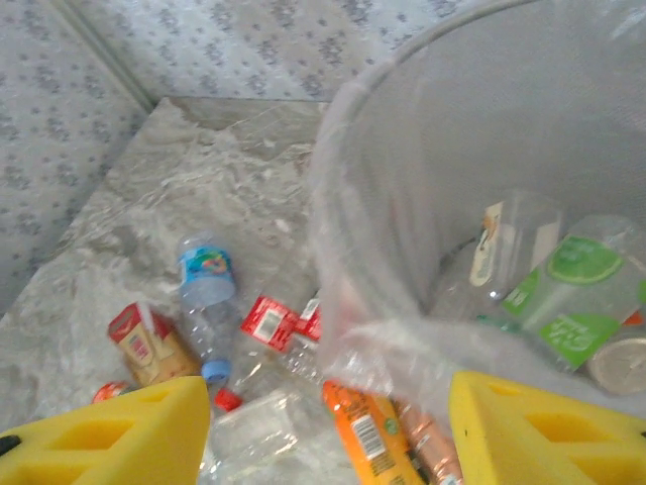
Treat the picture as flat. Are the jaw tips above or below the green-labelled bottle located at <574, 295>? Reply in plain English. In the picture, the jaw tips are below the green-labelled bottle located at <574, 295>.
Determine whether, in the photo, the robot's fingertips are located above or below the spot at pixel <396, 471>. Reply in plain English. The robot's fingertips appear above the spot at pixel <396, 471> in the photo.
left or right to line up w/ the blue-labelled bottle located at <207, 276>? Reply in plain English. With respect to the fingers, the blue-labelled bottle located at <207, 276> is located on the left.
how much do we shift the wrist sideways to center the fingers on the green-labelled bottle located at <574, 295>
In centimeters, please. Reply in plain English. The lateral move that lines the hand up with the green-labelled bottle located at <574, 295> is 16.7 centimeters right.
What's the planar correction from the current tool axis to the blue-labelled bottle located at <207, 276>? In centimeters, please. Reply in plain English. To line the gripper up with the blue-labelled bottle located at <207, 276> in its own frame, it should move 14.5 centimeters left and 17.5 centimeters down.
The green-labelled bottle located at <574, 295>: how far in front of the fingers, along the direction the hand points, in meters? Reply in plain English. The fingertips would come level with the green-labelled bottle located at <574, 295> after a forward move of 0.151 meters.
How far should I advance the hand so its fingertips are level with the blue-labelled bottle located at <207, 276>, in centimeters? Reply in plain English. To be level with the blue-labelled bottle located at <207, 276>, the gripper must still advance 35.7 centimeters.
